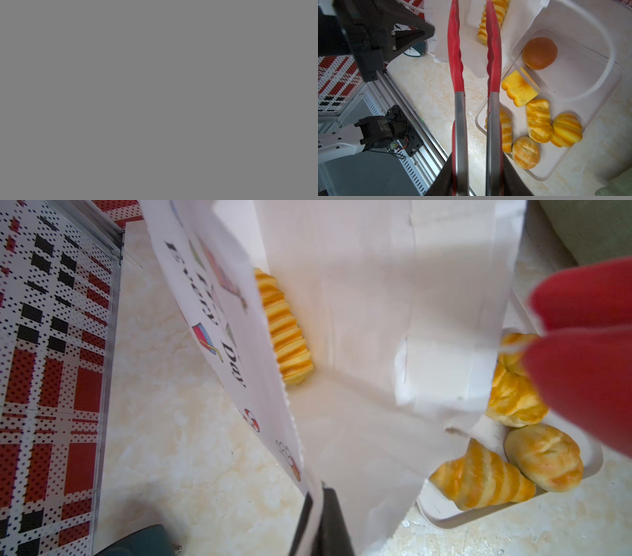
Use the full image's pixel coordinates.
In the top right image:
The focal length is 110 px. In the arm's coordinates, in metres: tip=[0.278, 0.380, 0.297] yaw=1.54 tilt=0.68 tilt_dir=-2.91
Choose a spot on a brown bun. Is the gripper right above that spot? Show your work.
Brown bun: at (539, 53)
Going straight down, the gripper lands at: (476, 159)
Error right in the image ≈ 0.139 m
Error up in the image ≈ 0.206 m
Image right, in the arm's axes = (cos(yaw), sin(yaw)) = (cos(1.54), sin(1.54)) = (0.031, 1.000)
Image up, in the arm's axes = (-sin(yaw), cos(yaw)) = (-1.000, 0.031)
Move = error right × image right + error up × image up = 0.139 × (0.031, 1.000) + 0.206 × (-1.000, 0.031) = (-0.202, 0.145) m
Goal = tip + move = (0.278, 0.380) + (-0.202, 0.145) = (0.076, 0.525) m
Length of the move = √((-0.202)² + 0.145²) = 0.249 m
Lined up (within 0.02 m)? 0.249 ≥ 0.02, so no
